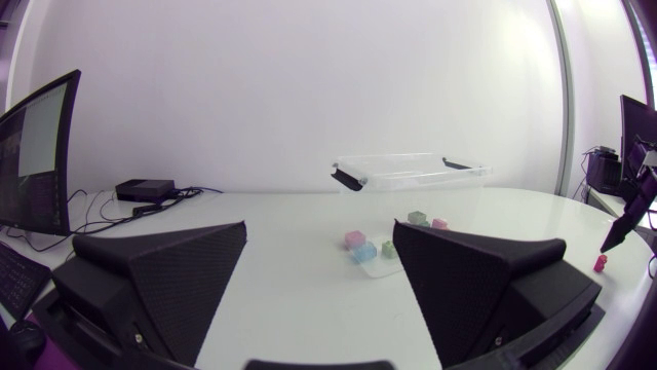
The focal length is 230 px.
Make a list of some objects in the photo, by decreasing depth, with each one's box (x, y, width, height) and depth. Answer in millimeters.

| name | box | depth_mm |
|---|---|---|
| pink toy block | [345, 230, 20, 20] | 437 |
| green toy block | [382, 240, 16, 19] | 344 |
| green toy block | [408, 211, 19, 14] | 341 |
| clear plastic container | [333, 153, 159, 125] | 321 |

